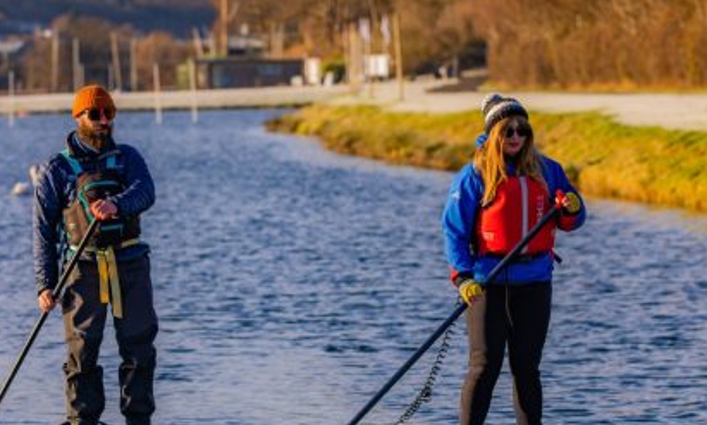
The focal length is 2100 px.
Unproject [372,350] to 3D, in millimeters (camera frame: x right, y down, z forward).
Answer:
(194, 1408, 21478)

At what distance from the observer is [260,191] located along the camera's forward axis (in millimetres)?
51247

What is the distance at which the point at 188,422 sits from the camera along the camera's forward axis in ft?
56.3

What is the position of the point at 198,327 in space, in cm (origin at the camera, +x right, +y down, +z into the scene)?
(-176, 131, 2382)

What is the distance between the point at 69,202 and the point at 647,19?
64951mm

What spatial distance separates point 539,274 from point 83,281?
3073 mm

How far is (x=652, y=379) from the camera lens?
19.1 m

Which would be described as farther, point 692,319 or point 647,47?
point 647,47

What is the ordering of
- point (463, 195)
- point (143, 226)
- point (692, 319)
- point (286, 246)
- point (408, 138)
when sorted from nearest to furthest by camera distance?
point (463, 195), point (692, 319), point (286, 246), point (143, 226), point (408, 138)

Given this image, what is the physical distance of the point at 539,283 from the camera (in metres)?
13.0

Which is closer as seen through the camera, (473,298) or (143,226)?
(473,298)

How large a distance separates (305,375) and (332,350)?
1849 millimetres

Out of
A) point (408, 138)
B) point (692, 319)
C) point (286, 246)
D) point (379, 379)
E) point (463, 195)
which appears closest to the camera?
point (463, 195)

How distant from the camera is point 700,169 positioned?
4178 cm

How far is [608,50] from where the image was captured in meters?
79.7

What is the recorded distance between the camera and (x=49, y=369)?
2062cm

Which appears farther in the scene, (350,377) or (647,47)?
(647,47)

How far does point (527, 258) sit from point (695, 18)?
188ft

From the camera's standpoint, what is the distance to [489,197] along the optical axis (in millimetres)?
12863

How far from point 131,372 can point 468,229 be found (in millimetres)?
2701

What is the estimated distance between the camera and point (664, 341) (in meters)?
21.7

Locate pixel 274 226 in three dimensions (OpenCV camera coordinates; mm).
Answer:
(-1511, 263, 40089)

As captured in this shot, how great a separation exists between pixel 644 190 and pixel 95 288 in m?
30.0
